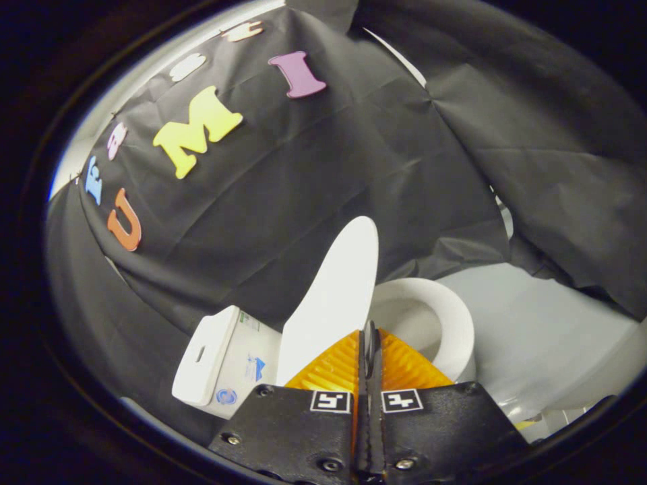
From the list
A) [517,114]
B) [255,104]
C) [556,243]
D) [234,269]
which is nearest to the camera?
[517,114]

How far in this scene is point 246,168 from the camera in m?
0.798

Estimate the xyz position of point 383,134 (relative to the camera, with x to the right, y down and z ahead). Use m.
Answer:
(0.214, -0.495, 0.736)

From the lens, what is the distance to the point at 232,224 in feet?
2.994

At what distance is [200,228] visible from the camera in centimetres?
90.3

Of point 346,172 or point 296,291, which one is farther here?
point 296,291

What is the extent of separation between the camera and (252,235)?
0.947 meters

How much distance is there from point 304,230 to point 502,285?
894 mm

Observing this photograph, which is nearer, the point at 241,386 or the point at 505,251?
the point at 241,386

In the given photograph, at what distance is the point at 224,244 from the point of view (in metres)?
0.952

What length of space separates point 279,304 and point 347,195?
0.764 m

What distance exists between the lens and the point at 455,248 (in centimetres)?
90.5

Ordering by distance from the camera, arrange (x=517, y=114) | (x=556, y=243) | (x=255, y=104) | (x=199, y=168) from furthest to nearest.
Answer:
1. (x=199, y=168)
2. (x=255, y=104)
3. (x=556, y=243)
4. (x=517, y=114)

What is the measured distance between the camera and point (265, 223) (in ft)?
3.040

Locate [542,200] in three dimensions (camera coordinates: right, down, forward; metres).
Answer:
(0.597, -0.146, 0.356)

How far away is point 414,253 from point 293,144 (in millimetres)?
801

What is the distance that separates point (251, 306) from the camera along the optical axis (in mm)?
1156

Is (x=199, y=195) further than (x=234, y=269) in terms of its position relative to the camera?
No

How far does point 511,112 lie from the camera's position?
0.899 feet

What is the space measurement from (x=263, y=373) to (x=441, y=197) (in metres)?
0.965

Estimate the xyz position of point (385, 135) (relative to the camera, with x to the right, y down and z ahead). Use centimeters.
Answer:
(22.0, -49.0, 73.8)

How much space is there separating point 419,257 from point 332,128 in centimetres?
80.4

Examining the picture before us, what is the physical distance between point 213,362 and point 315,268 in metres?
0.751
